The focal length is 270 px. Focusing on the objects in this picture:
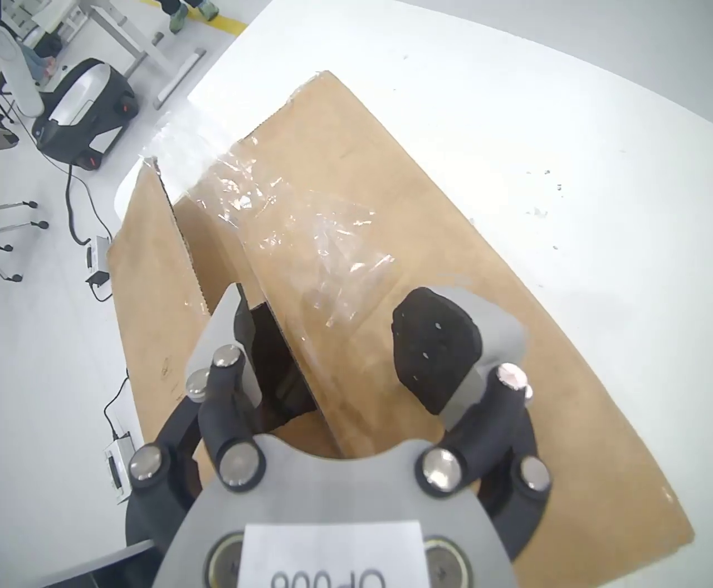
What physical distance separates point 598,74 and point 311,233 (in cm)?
38.4

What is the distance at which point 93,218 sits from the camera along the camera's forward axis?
1578mm

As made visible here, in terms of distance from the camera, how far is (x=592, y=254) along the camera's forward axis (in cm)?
23.9

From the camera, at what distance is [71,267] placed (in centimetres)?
155.5

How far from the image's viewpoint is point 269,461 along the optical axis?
5.9 cm

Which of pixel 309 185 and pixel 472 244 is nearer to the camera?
pixel 472 244

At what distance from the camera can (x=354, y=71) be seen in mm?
379

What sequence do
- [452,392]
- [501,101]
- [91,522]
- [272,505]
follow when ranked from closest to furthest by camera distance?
[272,505] → [452,392] → [501,101] → [91,522]

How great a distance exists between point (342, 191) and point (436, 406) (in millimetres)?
118

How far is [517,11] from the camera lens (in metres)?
0.993

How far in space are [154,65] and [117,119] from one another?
0.539m

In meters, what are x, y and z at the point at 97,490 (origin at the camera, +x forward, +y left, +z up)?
(1.155, 1.182, -0.972)

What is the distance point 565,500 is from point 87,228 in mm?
2297

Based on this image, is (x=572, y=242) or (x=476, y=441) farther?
(x=572, y=242)

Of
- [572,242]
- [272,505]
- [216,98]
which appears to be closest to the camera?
[272,505]

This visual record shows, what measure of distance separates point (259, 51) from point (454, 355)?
61.9 centimetres

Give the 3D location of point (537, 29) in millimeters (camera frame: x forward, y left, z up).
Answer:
(946, -771, 1035)

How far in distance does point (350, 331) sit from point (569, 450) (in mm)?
100

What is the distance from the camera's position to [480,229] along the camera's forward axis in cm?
28.1

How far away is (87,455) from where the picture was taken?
1214 millimetres

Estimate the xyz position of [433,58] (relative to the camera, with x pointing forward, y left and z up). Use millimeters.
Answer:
(338, -117, 307)

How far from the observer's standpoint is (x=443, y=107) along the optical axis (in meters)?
0.321

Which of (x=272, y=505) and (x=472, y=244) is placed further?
(x=472, y=244)
